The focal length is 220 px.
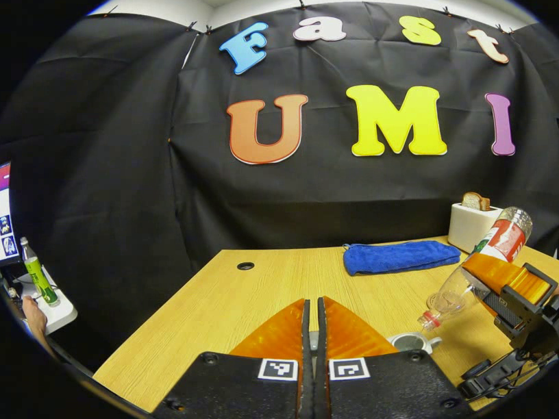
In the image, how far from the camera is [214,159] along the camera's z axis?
781mm

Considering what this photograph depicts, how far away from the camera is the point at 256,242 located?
2.630 feet

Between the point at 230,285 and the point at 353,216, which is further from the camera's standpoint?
the point at 353,216

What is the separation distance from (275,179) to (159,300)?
0.697 metres

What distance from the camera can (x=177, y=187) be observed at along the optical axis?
82.3cm

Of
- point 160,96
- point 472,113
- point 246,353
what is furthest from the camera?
point 160,96

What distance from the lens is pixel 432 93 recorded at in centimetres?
53.7

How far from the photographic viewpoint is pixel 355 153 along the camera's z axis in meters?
0.658

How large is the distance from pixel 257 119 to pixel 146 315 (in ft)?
3.084

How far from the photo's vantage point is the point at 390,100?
1.936ft

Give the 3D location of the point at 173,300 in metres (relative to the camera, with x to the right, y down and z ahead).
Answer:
(-0.258, 0.238, 0.432)

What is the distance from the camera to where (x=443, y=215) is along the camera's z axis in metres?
0.610

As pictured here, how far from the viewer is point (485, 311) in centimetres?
22.8

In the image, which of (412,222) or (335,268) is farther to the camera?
(412,222)

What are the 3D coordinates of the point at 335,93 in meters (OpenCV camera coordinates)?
(0.179, -0.465, 0.652)

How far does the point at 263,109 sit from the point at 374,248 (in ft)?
2.195

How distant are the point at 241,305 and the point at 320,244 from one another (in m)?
0.402

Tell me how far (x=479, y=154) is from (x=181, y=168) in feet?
3.786

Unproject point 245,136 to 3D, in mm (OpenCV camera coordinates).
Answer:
(-130, -298, 752)

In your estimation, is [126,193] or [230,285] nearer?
[230,285]

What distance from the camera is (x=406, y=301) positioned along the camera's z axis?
35.5 cm

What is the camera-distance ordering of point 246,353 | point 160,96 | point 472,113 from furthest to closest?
point 160,96
point 472,113
point 246,353

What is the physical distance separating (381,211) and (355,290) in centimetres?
34.1
